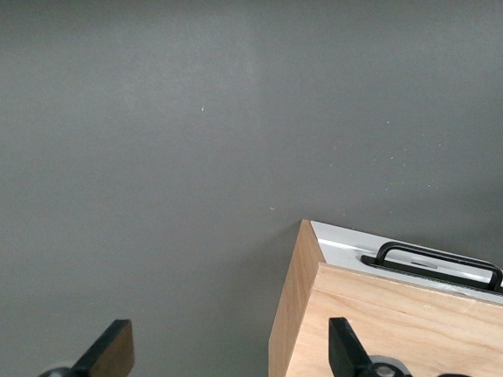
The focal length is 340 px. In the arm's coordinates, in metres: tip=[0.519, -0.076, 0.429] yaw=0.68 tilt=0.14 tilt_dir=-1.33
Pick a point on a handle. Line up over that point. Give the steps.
Handle: pixel (493, 285)
Spot straight below the gripper: (262, 195)
Gap right in the picture ≈ 0.312 m
Gap up in the picture ≈ -0.099 m
Picture right, in the arm's axes = (cos(yaw), sin(yaw)) = (cos(0.68), sin(0.68)) = (0.778, 0.629)
Picture up, in the arm's axes = (-sin(yaw), cos(yaw)) = (-0.629, 0.778)
Move = gap right · picture right + gap up · picture up = 0.312 · (0.778, 0.629) + (-0.099) · (-0.629, 0.778) = (0.305, 0.119) m
Target = tip + move = (0.519, -0.076) + (0.305, 0.119) = (0.824, 0.043) m
Length of the move = √(0.305² + 0.119²) = 0.327 m
Lined up already (within 0.02 m)? 0.327 ≥ 0.02, so no
